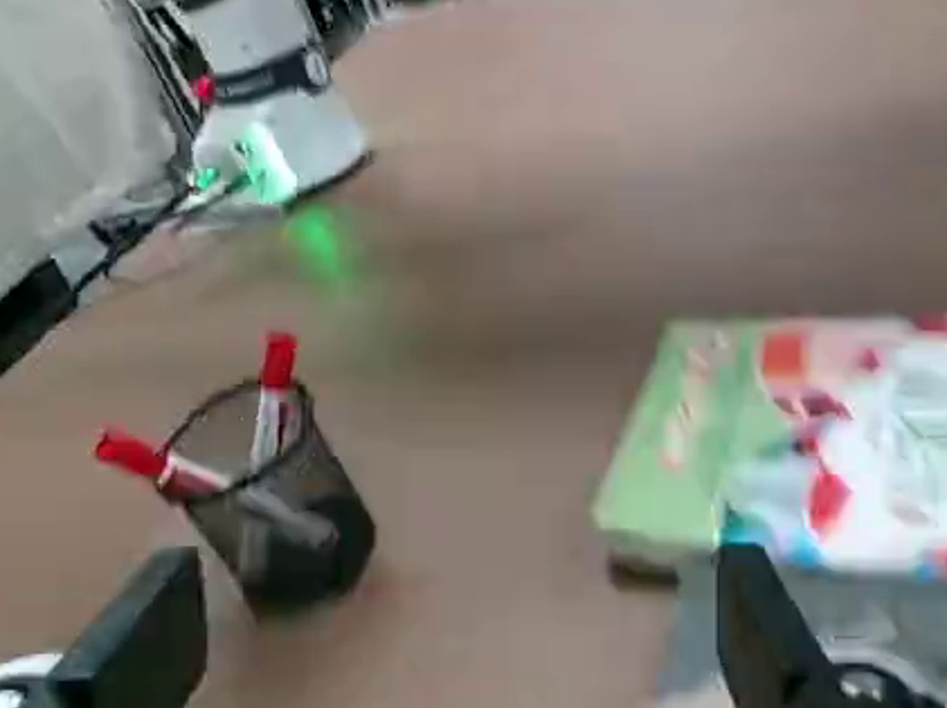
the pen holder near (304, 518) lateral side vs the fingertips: Left
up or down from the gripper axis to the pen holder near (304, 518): Down
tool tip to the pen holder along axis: 0.285 meters
